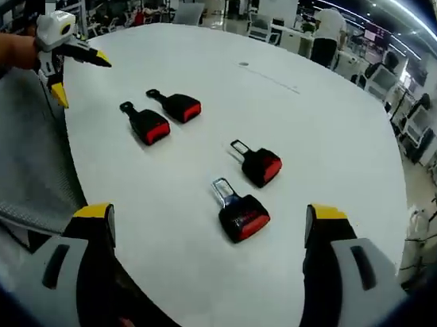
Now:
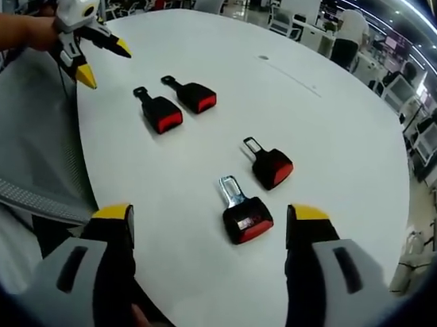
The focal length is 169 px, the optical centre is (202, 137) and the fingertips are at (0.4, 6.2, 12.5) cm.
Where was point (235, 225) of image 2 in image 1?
[232, 224]
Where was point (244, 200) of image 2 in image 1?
[238, 199]
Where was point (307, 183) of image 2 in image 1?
[298, 178]
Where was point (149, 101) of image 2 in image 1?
[136, 115]
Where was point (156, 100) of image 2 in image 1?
[142, 113]
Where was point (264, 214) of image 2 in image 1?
[259, 210]
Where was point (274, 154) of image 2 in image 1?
[262, 153]
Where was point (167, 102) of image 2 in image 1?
[153, 114]
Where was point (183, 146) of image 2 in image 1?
[173, 154]
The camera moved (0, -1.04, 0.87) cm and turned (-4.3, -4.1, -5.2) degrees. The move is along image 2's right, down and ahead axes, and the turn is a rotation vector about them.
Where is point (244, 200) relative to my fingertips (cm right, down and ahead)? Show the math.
In image 1: (238, 199)
Lens distortion: small
Corrected for the turn = (238, 199) rotated by (4.3, 4.1, 5.2) degrees = (245, 189)
Parallax in y = 189 − 200 = -11 px
Pixels from centre = 189 − 137 = 52 px
Depth = (focal length × move down − pixels from centre × move ahead) ÷ parallax = (169 × (-1.04) − 52 × 0.87) ÷ (-11) = (-175.76 − 45.24) ÷ (-11) = -221 ÷ (-11) = 20.1 cm
Right of the camera ≈ 5.4 cm
Down from the camera ≈ 8.1 cm
Offset = (right, down, depth) − fingertips = (5.4, 8.1, 20.1) − (0.4, 6.2, 12.5) = (5.0, 1.9, 7.6) cm
Would the fingertips close on that exact spot? no
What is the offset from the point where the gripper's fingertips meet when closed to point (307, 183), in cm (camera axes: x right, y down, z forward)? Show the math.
In image 1: (298, 178)
Lens distortion: too large to triangulate
Depth ≈ 23.4 cm
Right of the camera ≈ 17.4 cm
Down from the camera ≈ 7.7 cm
Offset = (right, down, depth) − fingertips = (17.4, 7.7, 23.4) − (0.4, 6.2, 12.5) = (17.0, 1.5, 10.9) cm
Would the fingertips close on that exact spot? no
